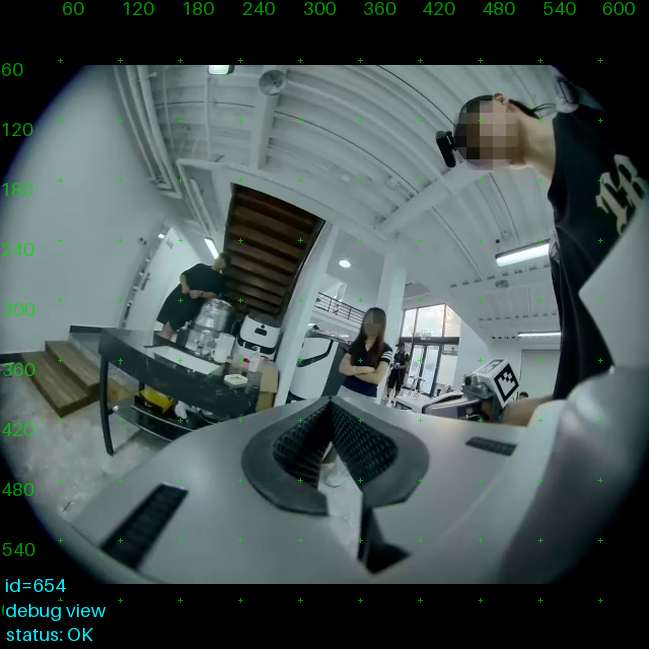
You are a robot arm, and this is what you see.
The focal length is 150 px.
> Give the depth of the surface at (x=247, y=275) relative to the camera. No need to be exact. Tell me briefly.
The surface at (x=247, y=275) is at a depth of 8 feet.
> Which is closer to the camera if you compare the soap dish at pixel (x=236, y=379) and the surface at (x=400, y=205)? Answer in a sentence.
In the depth comparison of the soap dish at pixel (x=236, y=379) and the surface at (x=400, y=205), the closer one is the soap dish at pixel (x=236, y=379).
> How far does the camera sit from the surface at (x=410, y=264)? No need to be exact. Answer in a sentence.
In camera coordinates, the surface at (x=410, y=264) has a depth of 7 feet.
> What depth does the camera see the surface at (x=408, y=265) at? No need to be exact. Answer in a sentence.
In camera coordinates, the surface at (x=408, y=265) has a depth of 7 feet.
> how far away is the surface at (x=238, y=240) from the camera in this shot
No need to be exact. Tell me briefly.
The depth of the surface at (x=238, y=240) is 7 feet.
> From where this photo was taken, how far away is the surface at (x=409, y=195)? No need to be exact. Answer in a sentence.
Seen from the camera, the surface at (x=409, y=195) lies at a depth of 4 feet.
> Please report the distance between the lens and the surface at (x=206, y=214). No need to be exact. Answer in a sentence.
The surface at (x=206, y=214) appears at a camera distance of 6 feet.
